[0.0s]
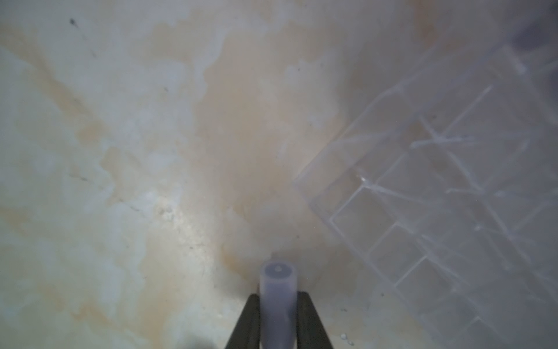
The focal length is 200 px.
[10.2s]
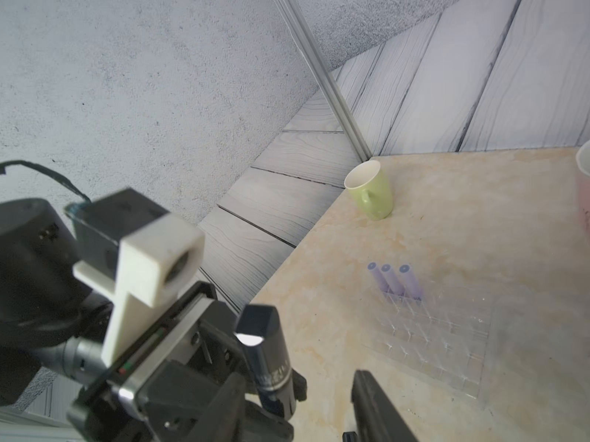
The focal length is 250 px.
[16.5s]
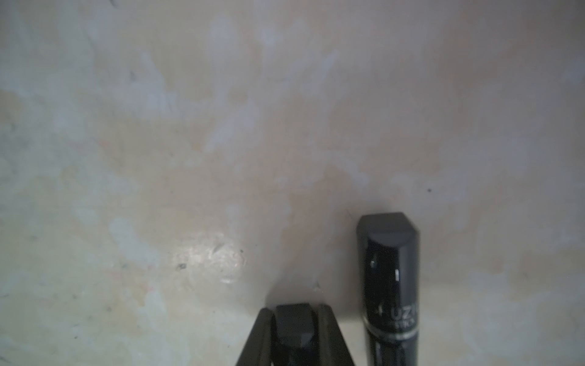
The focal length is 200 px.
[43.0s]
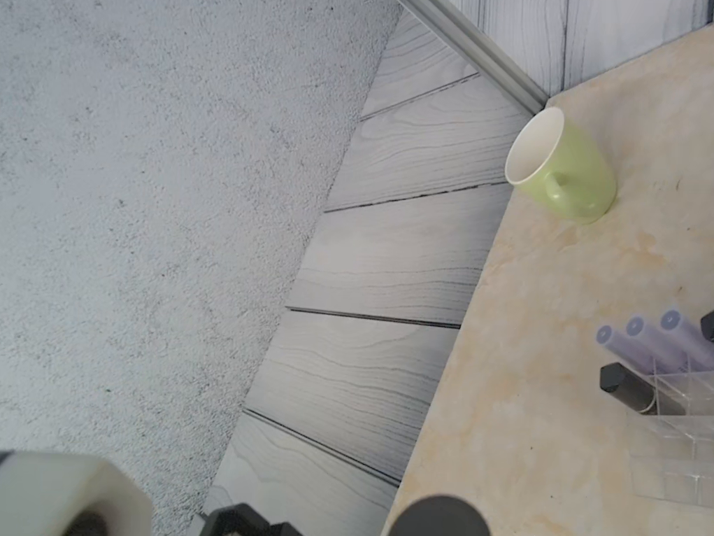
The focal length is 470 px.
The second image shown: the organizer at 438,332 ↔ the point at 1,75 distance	29.3 inches
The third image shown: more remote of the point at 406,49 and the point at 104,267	The point at 104,267
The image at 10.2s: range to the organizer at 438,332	12.7 inches
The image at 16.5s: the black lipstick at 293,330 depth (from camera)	3.2 inches
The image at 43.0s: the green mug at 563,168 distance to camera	16.7 inches
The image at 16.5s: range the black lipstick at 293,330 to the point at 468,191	3.2 inches
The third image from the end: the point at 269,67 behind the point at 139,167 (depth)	4.0 inches
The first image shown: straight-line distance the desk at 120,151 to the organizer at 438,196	5.6 inches
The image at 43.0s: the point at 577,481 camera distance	14.0 inches
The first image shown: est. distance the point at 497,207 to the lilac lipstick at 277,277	4.3 inches
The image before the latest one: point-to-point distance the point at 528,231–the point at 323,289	3.2 inches
